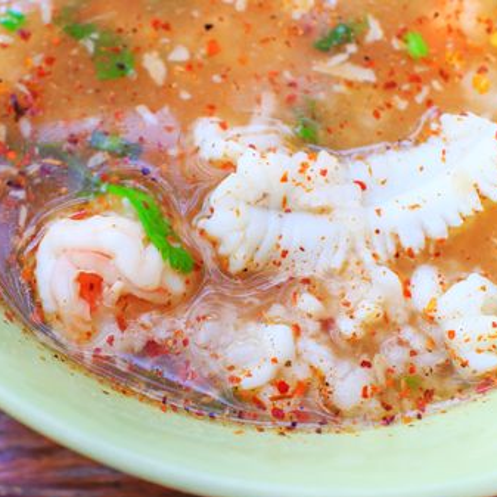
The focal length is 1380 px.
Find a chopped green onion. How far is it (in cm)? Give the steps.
Position in the image: (155, 226)
Opposite edges: (109, 183), (190, 272)
Size in the image = sqrt((190 - 109)**2 + (272 - 183)**2) = 120 px
True size ~ 2.0 cm
Distance from the camera = focal length * true size / size in the image = 1380 * 2.0 / 120 = 23.0 cm
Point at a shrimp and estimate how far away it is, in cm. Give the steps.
Position in the image: (99, 273)
Opposite edges: (36, 280), (188, 277)
Size in the image = sqrt((188 - 36)**2 + (280 - 277)**2) = 152 px
True size ~ 2.5 cm
Distance from the camera = focal length * true size / size in the image = 1380 * 2.5 / 152 = 22.7 cm
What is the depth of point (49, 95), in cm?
24.4
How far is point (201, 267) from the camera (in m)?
0.232
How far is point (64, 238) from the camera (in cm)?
22.4
